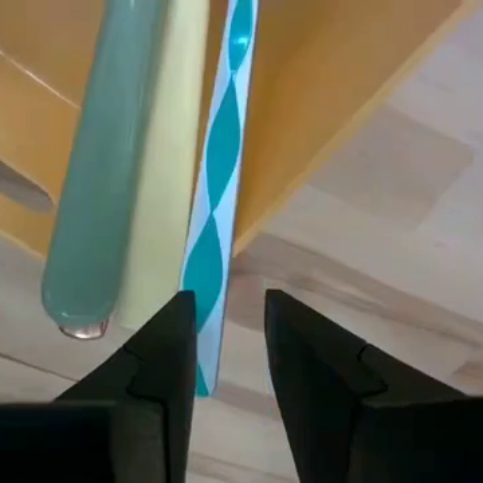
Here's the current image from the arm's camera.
[request] If a cloth were dragged sideways across the view toward the right, which would be the final one it met, the close green handle @ column 81, row 287 or the blue-and-white handle @ column 203, row 279?
[reply] the blue-and-white handle
[request] If the blue-and-white handle @ column 203, row 279 and the close green handle @ column 81, row 287 traded places, would the blue-and-white handle @ column 203, row 279 then be on the right or left of the close green handle @ column 81, row 287 in the photo?
[reply] left
